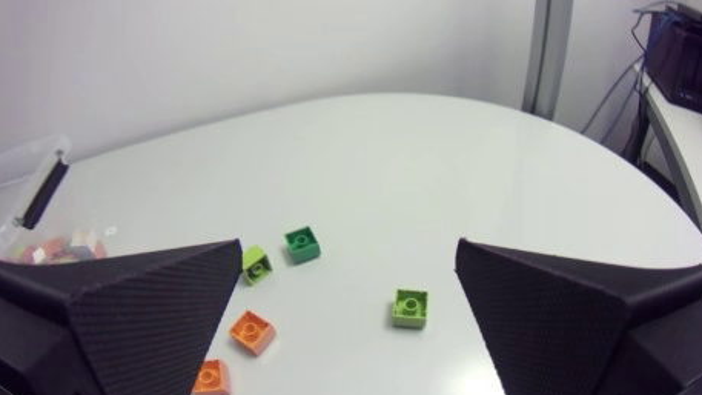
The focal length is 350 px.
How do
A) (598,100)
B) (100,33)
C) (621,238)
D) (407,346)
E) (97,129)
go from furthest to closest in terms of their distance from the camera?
(598,100) > (97,129) > (100,33) > (621,238) > (407,346)

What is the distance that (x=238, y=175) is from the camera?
0.516 m

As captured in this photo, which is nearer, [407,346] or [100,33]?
[407,346]

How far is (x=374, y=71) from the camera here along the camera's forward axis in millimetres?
708

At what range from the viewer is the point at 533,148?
511 millimetres

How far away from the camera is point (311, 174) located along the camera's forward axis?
505 mm

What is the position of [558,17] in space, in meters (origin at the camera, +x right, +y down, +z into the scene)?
(0.355, -0.295, 0.459)

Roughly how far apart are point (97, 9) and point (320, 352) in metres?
0.654

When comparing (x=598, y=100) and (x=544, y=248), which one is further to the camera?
(x=598, y=100)

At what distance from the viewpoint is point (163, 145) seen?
61.1 centimetres

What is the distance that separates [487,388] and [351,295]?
0.166 m

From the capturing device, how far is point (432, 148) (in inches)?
20.86

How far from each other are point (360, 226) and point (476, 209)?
0.150 metres

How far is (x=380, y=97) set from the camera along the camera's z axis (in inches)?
26.41

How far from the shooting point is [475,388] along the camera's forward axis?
263 millimetres

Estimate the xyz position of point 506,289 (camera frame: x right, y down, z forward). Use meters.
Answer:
(0.036, 0.023, 0.075)

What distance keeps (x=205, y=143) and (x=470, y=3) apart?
0.634 meters

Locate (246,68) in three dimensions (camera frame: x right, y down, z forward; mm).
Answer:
(-204, -246, 622)

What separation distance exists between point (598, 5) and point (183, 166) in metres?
1.176

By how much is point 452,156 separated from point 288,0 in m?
0.402

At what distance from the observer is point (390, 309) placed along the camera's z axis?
336 millimetres

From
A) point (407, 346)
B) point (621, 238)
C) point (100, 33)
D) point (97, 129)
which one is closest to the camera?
point (407, 346)

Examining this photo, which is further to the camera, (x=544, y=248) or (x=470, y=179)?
(x=470, y=179)
